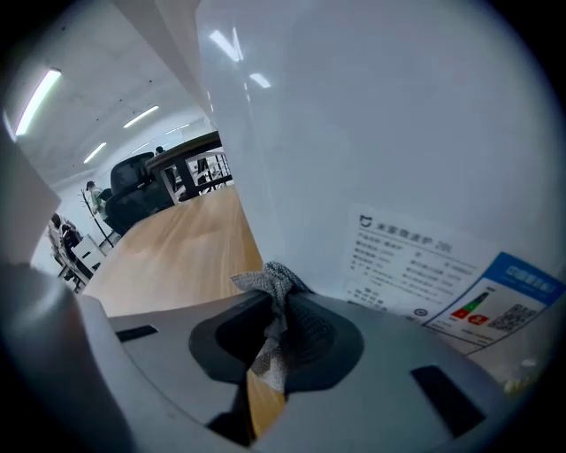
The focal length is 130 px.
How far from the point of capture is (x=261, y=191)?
9.3 centimetres

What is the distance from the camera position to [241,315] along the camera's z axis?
0.068 metres

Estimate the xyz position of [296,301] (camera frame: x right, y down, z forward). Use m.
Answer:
(0.011, 0.052, 0.085)

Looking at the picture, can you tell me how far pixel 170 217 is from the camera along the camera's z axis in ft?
1.480

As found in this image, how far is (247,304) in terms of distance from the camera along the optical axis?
7.7 cm

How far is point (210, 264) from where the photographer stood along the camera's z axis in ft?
0.662

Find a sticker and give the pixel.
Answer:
(416, 265)

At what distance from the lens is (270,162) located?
0.077 m

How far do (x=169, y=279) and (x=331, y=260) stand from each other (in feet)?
0.843

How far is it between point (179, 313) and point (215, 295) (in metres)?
0.109

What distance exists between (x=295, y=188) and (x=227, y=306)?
0.267 feet

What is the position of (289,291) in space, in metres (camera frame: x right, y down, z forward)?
(0.006, 0.053, 0.100)

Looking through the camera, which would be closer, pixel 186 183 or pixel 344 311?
pixel 344 311

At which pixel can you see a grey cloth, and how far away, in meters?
(269, 287), 0.099 meters

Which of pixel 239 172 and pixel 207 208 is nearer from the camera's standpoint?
pixel 239 172

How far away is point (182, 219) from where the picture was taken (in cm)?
39.8

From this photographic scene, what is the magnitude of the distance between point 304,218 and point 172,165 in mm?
791

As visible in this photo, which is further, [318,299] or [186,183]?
[186,183]

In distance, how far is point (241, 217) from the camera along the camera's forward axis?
1.086ft
